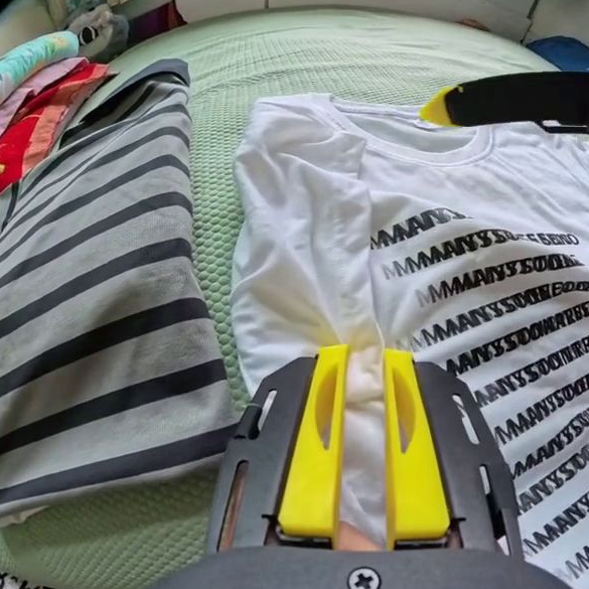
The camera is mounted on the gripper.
The real-world distance between the surface at [163, 402] and the surface at [277, 582] is approximately 14.2 cm.
When the surface at [258, 492] and the surface at [277, 582] are compared by distance to the camera, the closer is the surface at [277, 582].
The estimated depth of the surface at [545, 142] from the camera is 30.3 cm.
Between the surface at [239, 364] and the surface at [163, 402], the lens is nearest to the surface at [163, 402].
The distance from the camera to the surface at [571, 291] is 17.8 cm.
In this image, the depth of the surface at [131, 342] is roughly 16.4 cm.
